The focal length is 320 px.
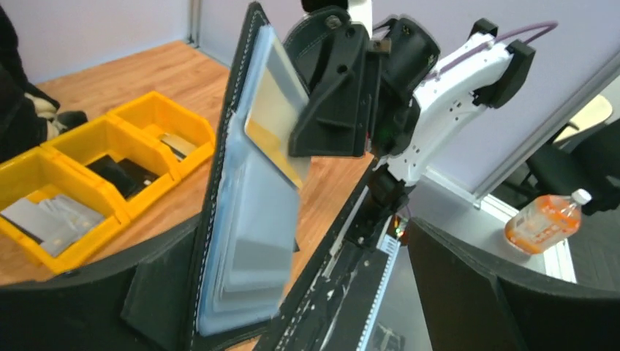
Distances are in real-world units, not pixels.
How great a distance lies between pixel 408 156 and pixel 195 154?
41.4 centimetres

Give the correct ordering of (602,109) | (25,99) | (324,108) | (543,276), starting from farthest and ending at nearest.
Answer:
1. (602,109)
2. (25,99)
3. (324,108)
4. (543,276)

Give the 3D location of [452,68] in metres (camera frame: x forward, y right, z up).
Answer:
(0.421, 0.184, 0.148)

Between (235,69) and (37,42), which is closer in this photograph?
(235,69)

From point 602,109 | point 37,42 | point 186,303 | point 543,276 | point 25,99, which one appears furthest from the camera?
point 602,109

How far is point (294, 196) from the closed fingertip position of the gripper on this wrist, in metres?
0.055

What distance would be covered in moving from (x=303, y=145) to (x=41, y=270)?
19.42 inches

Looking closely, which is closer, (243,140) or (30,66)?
(243,140)

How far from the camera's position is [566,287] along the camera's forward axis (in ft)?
0.215

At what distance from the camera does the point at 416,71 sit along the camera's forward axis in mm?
313

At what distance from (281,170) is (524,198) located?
9.288 feet

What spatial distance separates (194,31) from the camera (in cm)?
101.5

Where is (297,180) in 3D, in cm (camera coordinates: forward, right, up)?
(20.2, -1.2, -0.1)

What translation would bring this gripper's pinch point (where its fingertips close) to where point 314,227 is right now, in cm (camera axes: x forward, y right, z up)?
(51.1, -0.3, -8.2)

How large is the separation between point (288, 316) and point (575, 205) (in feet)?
2.293

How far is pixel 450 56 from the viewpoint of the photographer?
0.428 metres

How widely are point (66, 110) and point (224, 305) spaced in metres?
0.739

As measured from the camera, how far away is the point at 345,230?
68.3cm

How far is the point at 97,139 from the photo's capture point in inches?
22.85

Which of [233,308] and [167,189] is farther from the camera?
[167,189]

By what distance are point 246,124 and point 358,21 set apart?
154 millimetres

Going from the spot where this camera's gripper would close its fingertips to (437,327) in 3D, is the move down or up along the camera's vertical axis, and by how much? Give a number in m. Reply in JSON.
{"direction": "down", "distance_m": 0.033}

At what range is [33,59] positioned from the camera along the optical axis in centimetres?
65.4

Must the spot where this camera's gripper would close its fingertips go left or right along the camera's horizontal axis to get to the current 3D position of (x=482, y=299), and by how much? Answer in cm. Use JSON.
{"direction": "right", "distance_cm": 4.3}

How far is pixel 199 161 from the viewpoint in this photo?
2.102 ft

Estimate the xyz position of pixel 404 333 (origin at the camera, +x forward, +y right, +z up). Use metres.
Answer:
(0.563, 0.160, -0.278)

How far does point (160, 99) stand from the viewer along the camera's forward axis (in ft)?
2.172
